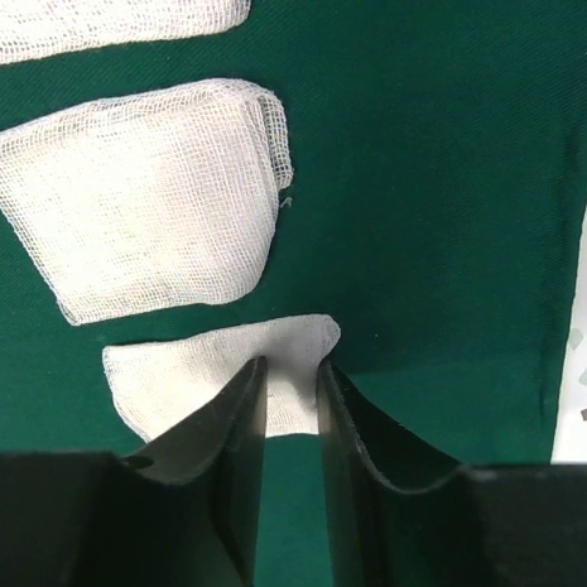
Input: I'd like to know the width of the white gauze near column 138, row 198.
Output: It measures about 70 millimeters.
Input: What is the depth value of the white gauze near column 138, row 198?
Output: 118 millimeters, roughly.
